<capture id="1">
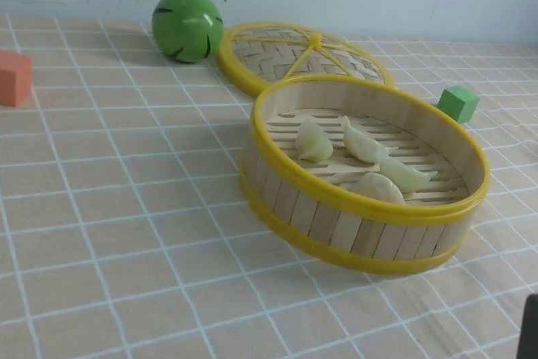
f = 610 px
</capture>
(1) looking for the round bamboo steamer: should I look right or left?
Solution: Right
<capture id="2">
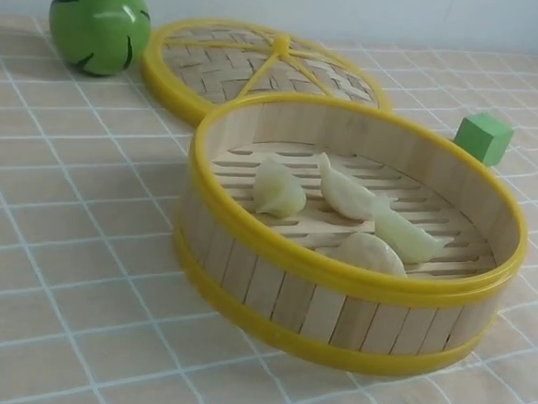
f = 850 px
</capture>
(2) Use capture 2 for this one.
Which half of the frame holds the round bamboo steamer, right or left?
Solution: Right
